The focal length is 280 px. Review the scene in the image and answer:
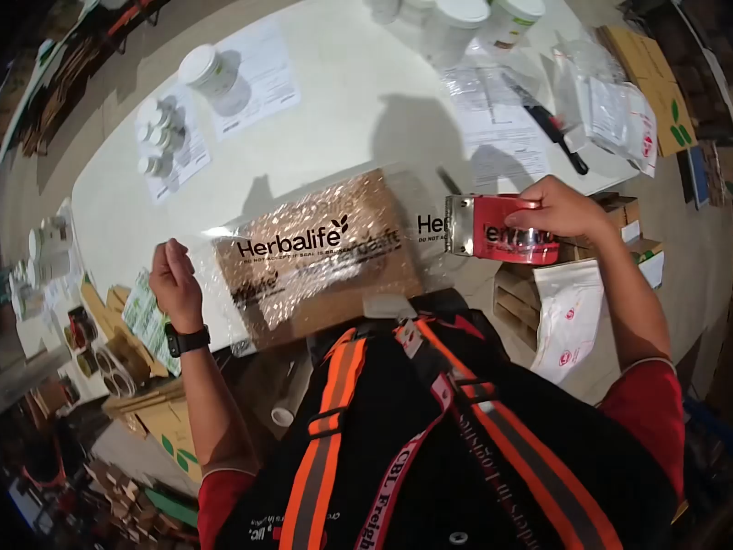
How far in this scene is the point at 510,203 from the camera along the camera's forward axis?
0.295 metres

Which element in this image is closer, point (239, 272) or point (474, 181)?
point (239, 272)

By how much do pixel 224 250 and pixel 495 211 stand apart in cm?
43.8

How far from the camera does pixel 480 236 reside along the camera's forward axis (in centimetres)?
32.8

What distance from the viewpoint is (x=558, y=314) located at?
31.99 inches

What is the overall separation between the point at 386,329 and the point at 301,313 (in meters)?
0.175

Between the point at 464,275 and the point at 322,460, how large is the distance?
1.326 meters

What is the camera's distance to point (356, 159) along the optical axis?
1.763 ft

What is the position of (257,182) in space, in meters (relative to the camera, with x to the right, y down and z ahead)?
(-0.235, -0.197, 0.549)

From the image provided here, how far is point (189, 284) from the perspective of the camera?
0.944ft

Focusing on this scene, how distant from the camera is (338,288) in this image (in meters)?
0.460

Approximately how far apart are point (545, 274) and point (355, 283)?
2.539ft

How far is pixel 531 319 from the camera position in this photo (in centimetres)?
96.0

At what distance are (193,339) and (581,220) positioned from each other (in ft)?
1.548

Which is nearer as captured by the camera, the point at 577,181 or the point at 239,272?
the point at 239,272

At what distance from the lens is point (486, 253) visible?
12.94 inches

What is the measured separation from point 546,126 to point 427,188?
368 mm

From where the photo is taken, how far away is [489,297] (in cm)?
138.3

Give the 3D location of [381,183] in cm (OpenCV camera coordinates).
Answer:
(2.3, -14.6, 43.5)

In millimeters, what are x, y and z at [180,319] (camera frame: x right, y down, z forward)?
(-222, 51, 279)
